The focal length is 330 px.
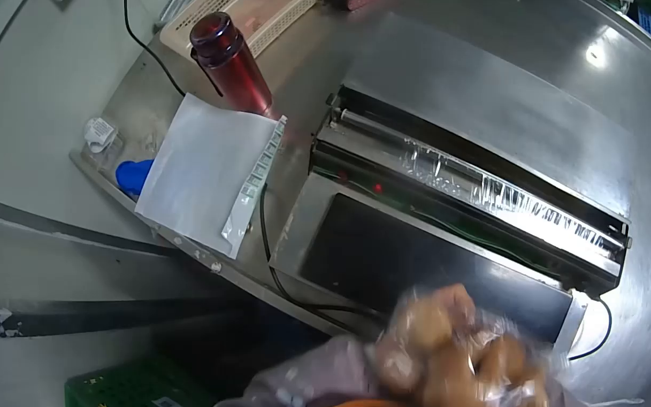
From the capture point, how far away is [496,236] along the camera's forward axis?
39.7cm

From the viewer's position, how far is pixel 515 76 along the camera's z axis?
43.4 centimetres

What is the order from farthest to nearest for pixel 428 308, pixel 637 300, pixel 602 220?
pixel 637 300 → pixel 602 220 → pixel 428 308

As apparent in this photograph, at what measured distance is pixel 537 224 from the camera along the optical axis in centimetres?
36.5

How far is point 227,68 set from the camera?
0.48 m

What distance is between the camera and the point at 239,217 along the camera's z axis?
0.54 metres

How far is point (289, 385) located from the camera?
11.61 inches

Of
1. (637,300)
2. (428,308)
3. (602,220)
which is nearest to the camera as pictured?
(428,308)

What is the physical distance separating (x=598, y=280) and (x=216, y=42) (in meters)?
0.66

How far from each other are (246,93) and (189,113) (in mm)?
123

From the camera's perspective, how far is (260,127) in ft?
1.88

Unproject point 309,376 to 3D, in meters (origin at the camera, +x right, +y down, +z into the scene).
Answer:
(-0.023, 0.168, 0.293)

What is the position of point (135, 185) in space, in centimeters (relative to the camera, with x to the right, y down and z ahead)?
(-39.3, -3.7, 59.1)

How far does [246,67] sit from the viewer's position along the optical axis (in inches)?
19.68

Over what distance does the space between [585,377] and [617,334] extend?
0.380ft

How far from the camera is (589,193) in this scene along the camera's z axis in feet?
1.18

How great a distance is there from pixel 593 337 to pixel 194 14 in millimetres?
1095

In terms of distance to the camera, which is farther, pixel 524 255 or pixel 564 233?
pixel 524 255

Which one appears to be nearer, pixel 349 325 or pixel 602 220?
pixel 602 220

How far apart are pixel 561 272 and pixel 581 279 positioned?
0.04m

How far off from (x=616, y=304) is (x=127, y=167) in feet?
3.49

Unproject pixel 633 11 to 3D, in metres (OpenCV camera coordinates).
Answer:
(2.123, -1.495, 1.272)
